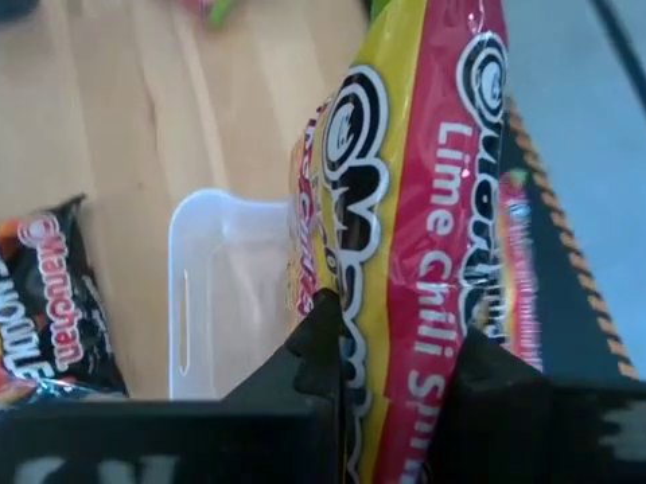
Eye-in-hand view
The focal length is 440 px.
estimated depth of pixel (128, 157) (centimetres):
31.0
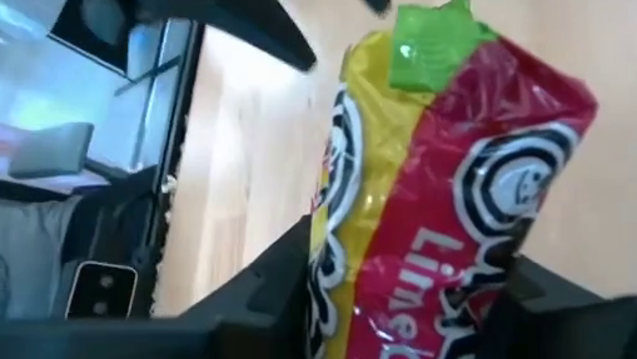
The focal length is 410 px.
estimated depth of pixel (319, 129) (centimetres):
25.7
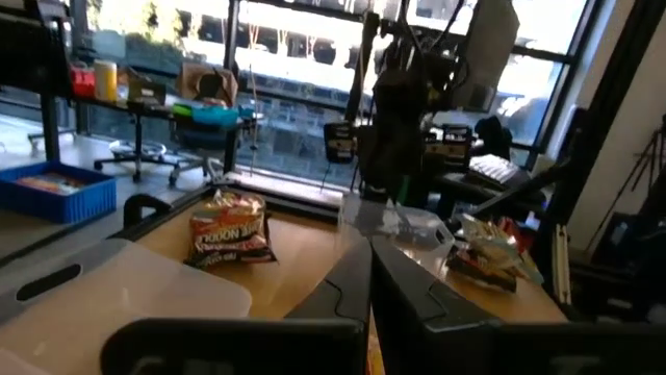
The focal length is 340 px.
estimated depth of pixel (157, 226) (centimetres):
57.5
